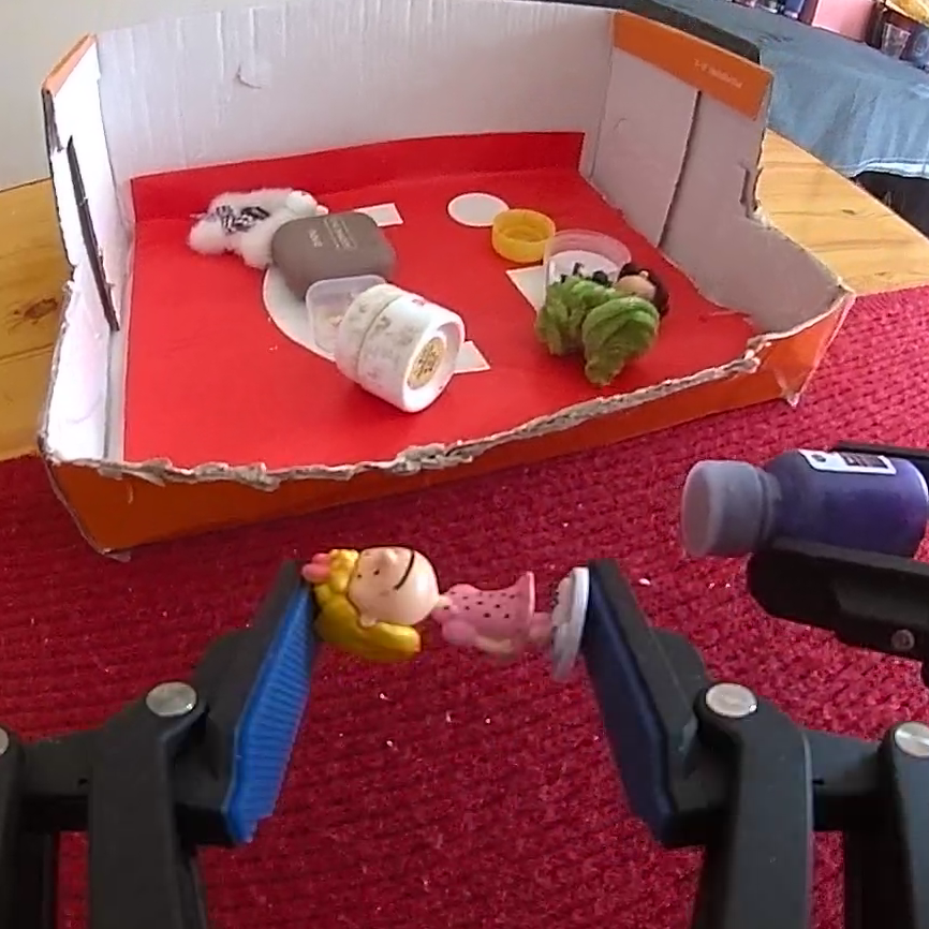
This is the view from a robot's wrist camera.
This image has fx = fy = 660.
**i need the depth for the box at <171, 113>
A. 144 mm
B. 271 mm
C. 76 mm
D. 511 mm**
B

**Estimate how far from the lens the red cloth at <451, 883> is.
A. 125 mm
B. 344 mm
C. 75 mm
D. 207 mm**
A

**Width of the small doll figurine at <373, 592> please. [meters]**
0.022 m

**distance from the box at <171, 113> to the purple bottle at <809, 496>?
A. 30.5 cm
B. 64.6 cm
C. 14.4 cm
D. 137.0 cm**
A

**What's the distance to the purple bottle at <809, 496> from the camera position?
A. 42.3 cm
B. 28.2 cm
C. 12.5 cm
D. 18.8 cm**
C

